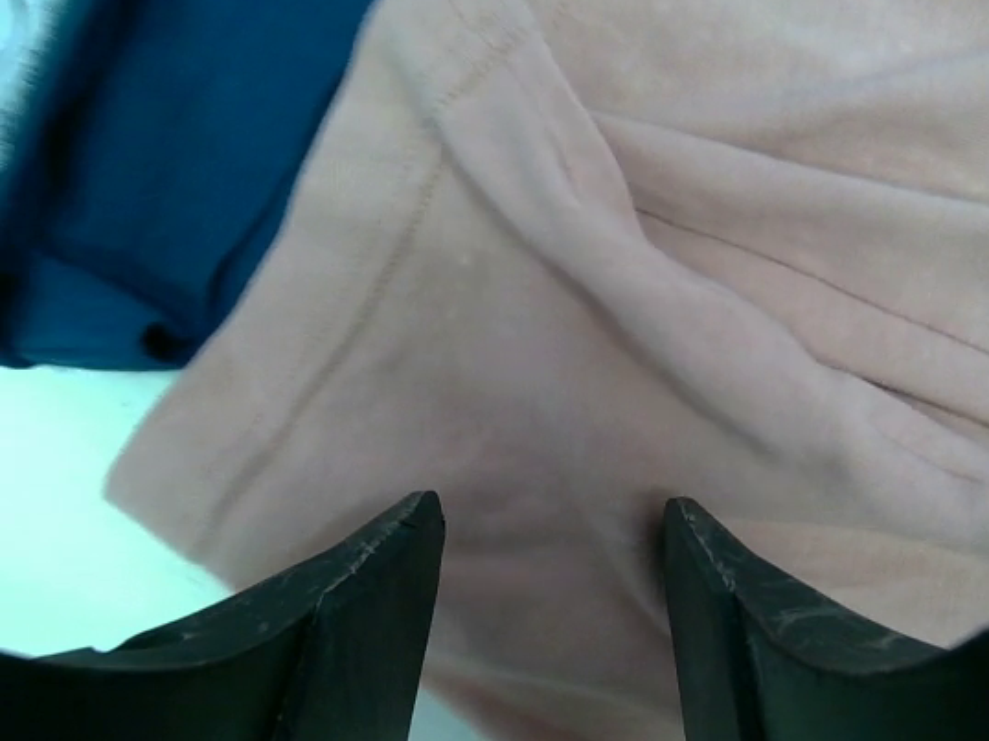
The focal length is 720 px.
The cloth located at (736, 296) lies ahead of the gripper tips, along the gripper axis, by 41 millimeters.
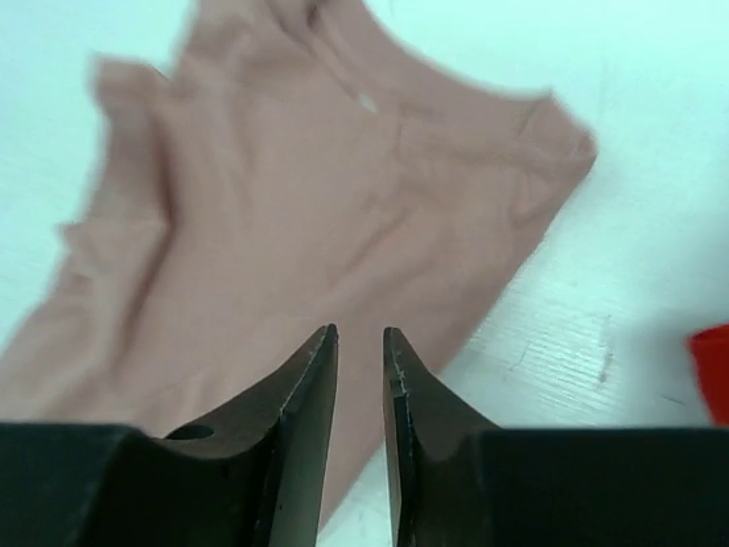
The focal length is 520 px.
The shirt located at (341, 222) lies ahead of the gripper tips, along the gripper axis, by 119 millimeters.
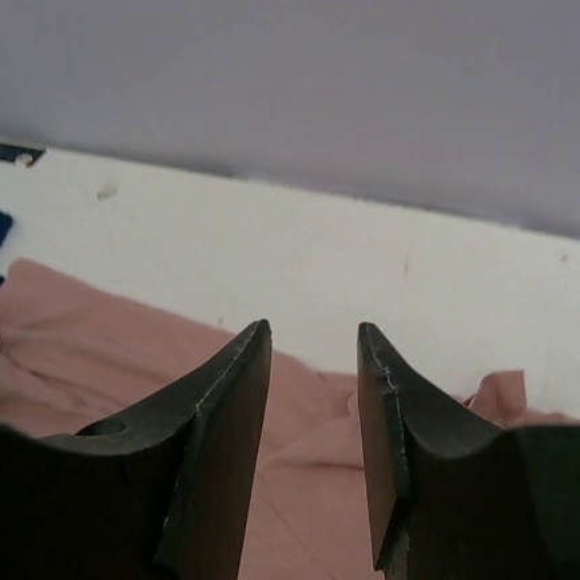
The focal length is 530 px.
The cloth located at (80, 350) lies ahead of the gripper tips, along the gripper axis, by 175 millimeters.
